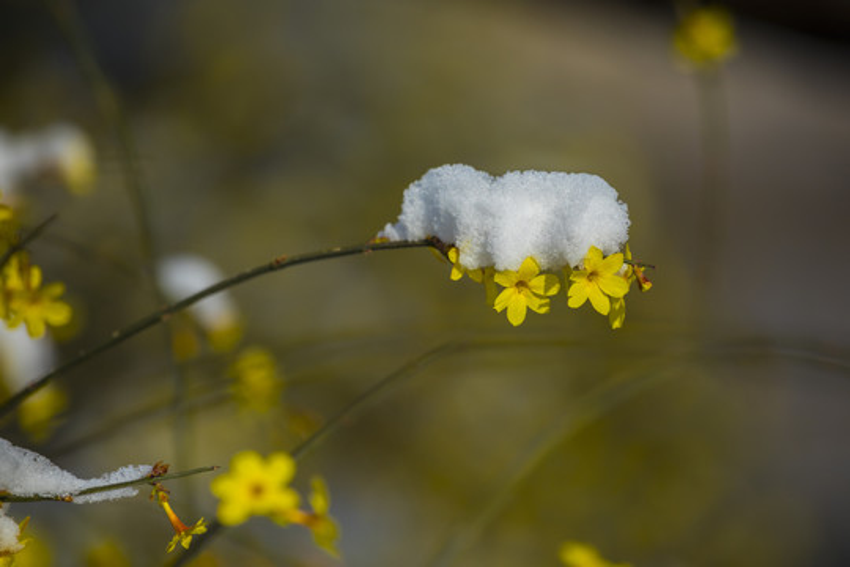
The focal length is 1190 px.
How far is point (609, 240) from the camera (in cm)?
37.9
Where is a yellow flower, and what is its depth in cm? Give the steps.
Location: (255, 487)
Endpoints: (219, 503), (295, 468)
Apparent span = sqrt((295 - 219)**2 + (503 - 468)**2) = 84 px
Physical span ~ 2.5 cm
Depth = focal length * physical span / apparent span = 1190 * 2.5 / 84 = 35.4 cm
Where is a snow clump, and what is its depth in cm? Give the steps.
Location: (513, 218)
Endpoints: (388, 224), (627, 221)
Apparent span = sqrt((627 - 388)**2 + (224 - 221)**2) = 239 px
Physical span ~ 7.6 cm
Depth = focal length * physical span / apparent span = 1190 * 7.6 / 239 = 37.8 cm
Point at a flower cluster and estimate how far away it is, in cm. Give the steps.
Location: (546, 285)
Endpoints: (454, 279), (650, 284)
Apparent span = sqrt((650 - 454)**2 + (284 - 279)**2) = 196 px
Physical span ~ 6.2 cm
Depth = focal length * physical span / apparent span = 1190 * 6.2 / 196 = 37.6 cm
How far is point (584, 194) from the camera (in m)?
0.39
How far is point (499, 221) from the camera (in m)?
0.37
